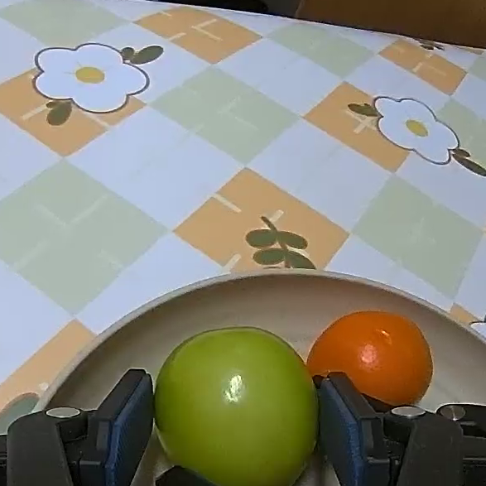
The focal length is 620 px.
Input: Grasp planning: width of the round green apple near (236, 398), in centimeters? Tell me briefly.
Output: The width across the round green apple near (236, 398) works out to 4.3 centimetres.
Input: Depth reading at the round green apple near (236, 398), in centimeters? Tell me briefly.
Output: Measured from the camera, the round green apple near (236, 398) is 14.3 centimetres away.
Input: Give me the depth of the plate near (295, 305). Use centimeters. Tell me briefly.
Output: Along the camera's viewing axis, the plate near (295, 305) is 20.4 centimetres out.
